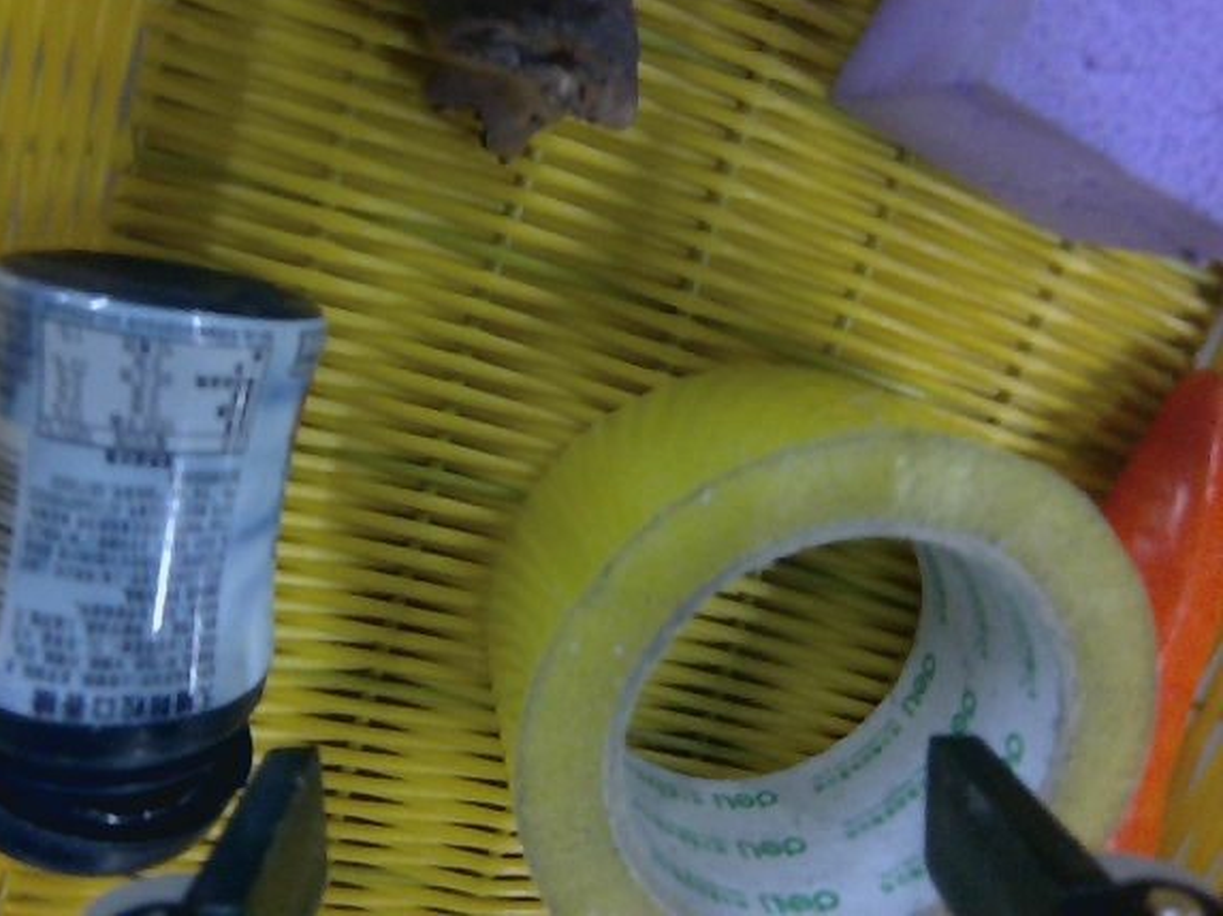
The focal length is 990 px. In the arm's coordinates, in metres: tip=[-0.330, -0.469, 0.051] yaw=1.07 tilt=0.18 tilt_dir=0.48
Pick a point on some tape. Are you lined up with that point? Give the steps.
Tape: at (726, 472)
Where the gripper would land: (617, 761)
Offset right in the picture ≈ 0.016 m
Offset up in the picture ≈ 0.048 m
Picture right, in the arm's axes = (cos(yaw), sin(yaw)) = (cos(1.07), sin(1.07)) = (0.480, 0.877)
Picture up, in the arm's axes = (-sin(yaw), cos(yaw)) = (-0.877, 0.480)
Move = offset right * picture right + offset up * picture up = 0.016 * (0.480, 0.877) + 0.048 * (-0.877, 0.480) = (-0.034, 0.037) m
Target = tip + move = (-0.330, -0.469) + (-0.034, 0.037) = (-0.364, -0.432) m
Distance to move = sqrt((-0.034)^2 + 0.037^2) = 0.050 m
Lined up (within 0.02 m)? 0.050 >= 0.02, so no
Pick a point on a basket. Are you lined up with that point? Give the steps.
Basket: at (182, 73)
Where the gripper would land: (617, 761)
Offset right in the picture ≈ -0.065 m
Offset up in the picture ≈ 0.111 m
Picture right, in the arm's axes = (cos(yaw), sin(yaw)) = (cos(1.07), sin(1.07)) = (0.480, 0.877)
Picture up, in the arm's axes = (-sin(yaw), cos(yaw)) = (-0.877, 0.480)
Move = offset right * picture right + offset up * picture up = -0.065 * (0.480, 0.877) + 0.111 * (-0.877, 0.480) = (-0.129, -0.004) m
Target = tip + move = (-0.330, -0.469) + (-0.129, -0.004) = (-0.459, -0.473) m
Distance to move = sqrt((-0.129)^2 + (-0.004)^2) = 0.129 m
Lined up (within 0.02 m)? 0.129 >= 0.02, so no
